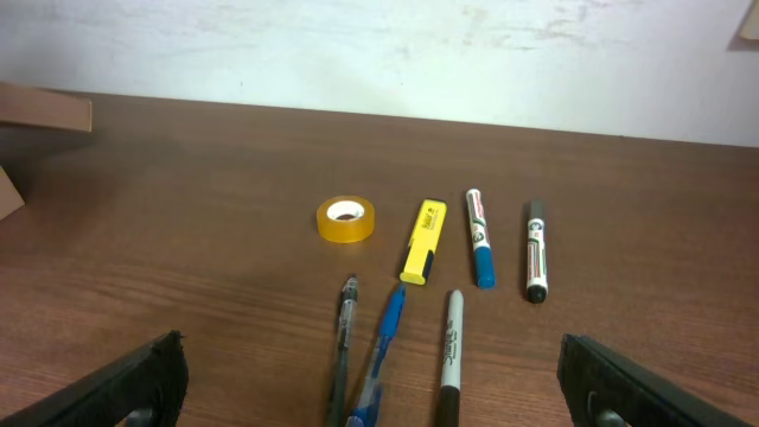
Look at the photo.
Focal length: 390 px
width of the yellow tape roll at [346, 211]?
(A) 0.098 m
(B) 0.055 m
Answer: B
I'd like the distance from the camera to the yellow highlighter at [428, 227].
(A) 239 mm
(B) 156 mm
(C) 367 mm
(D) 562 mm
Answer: C
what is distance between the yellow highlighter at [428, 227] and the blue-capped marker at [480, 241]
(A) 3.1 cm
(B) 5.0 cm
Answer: B
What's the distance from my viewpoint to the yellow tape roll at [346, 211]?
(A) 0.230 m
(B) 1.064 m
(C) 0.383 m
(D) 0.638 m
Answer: C
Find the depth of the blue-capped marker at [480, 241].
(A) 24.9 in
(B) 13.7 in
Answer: B
